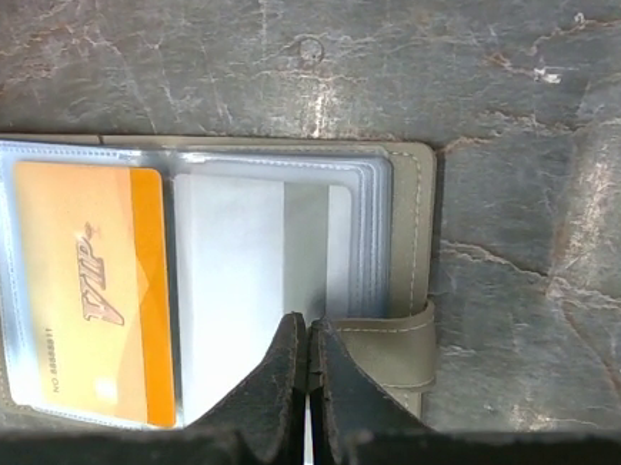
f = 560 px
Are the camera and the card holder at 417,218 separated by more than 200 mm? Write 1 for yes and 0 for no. 0
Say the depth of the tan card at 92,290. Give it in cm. 18.2 cm from the camera.
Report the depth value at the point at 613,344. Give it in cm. Close to 14.1 cm.
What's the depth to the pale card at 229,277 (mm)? Roughly 168 mm.
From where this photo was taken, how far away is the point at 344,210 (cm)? Close to 15.5 cm.
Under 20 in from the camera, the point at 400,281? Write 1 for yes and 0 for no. 1
